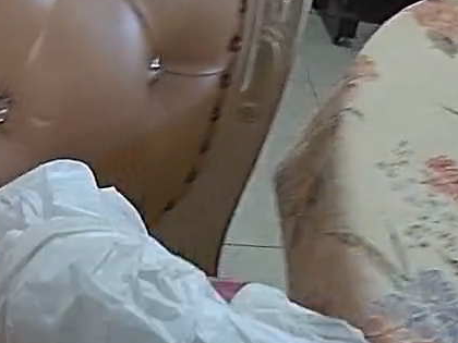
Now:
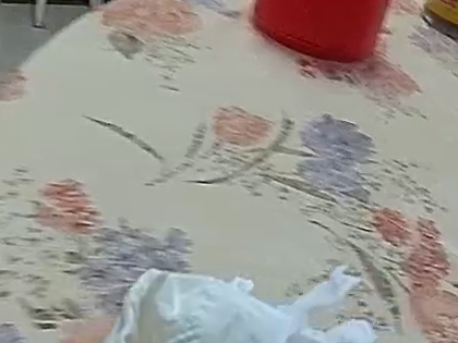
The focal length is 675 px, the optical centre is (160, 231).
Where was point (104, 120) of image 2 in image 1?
[452, 108]
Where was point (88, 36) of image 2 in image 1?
[410, 33]
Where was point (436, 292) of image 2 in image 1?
out of view
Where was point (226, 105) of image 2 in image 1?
out of view
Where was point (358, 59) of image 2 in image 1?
out of view
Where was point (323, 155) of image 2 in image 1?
out of view
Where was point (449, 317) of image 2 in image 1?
out of view
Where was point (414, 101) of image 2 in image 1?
out of view
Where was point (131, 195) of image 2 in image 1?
out of view
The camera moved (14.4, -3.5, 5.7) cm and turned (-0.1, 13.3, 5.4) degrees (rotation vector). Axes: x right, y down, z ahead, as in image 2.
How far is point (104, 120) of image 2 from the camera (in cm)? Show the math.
Same point in image 1: (452, 108)
Lens distortion: too large to triangulate
Depth ≈ 48.4 cm
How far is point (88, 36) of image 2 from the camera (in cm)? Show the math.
Same point in image 1: (410, 33)
Lens distortion: too large to triangulate
Depth ≈ 58.9 cm
